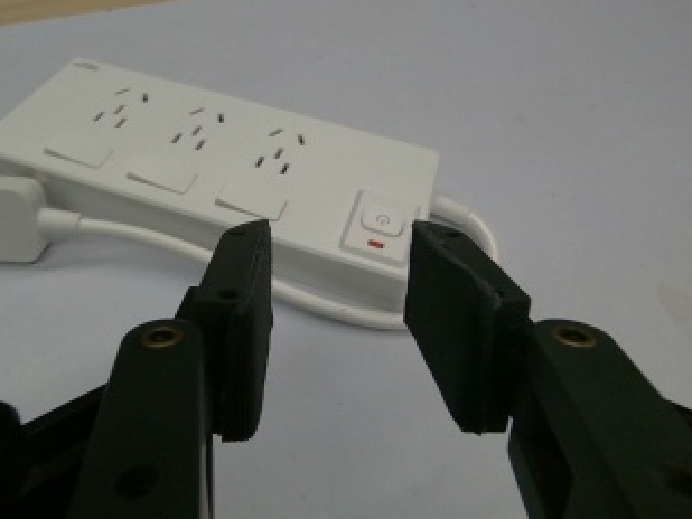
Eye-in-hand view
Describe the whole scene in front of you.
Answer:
A white power strip with a row of sockets, switches and a power button lies on a pale surface, with its white cord running along its near side to a plug at the left edge. My two dark gripper fingers reach in from the bottom of the view, open and with nothing between them but the background.
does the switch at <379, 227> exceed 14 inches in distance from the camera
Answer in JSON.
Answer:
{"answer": false}
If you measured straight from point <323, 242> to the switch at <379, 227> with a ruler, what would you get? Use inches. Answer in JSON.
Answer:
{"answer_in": 1.0}
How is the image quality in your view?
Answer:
Slightly soft and grainy, with dim lighting
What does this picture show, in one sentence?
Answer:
It shows a white power strip and its cord on a pale surface, seen past the two dark fingers of my gripper.
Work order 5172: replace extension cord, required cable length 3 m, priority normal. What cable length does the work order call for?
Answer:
3 m
